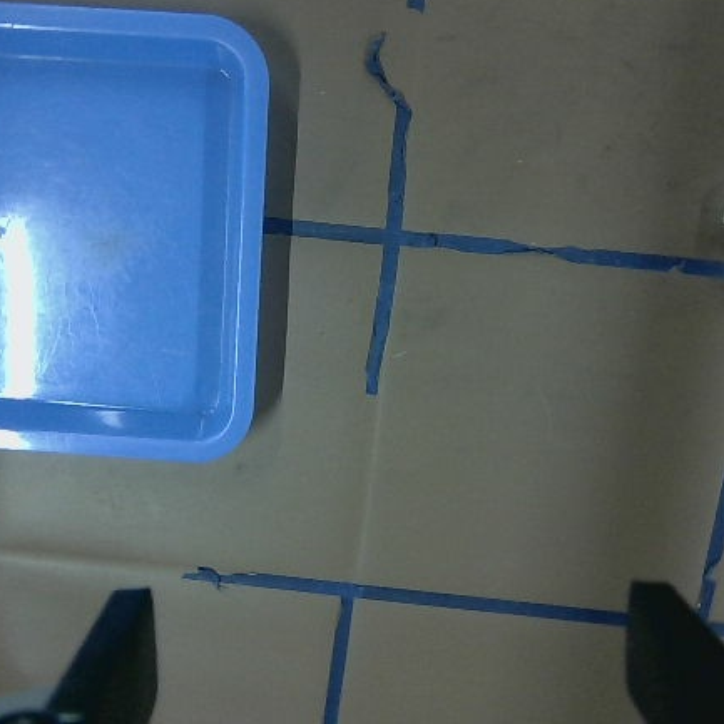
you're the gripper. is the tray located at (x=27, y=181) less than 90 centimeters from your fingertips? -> yes
